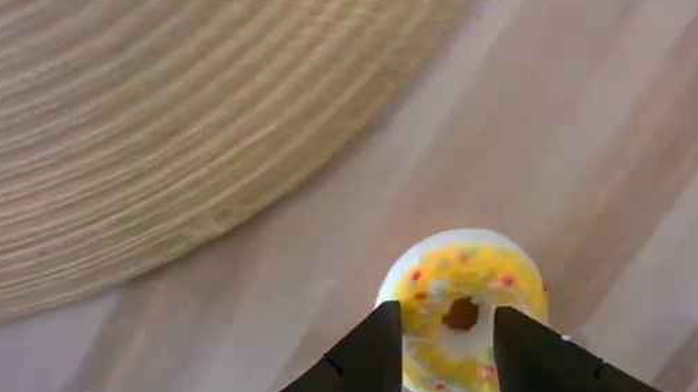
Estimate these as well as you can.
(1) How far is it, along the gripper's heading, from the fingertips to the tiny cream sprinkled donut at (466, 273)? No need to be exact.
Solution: 0.01 m.
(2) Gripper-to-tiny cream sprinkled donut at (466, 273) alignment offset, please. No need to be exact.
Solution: Right: 0.00 m, up: 0.01 m.
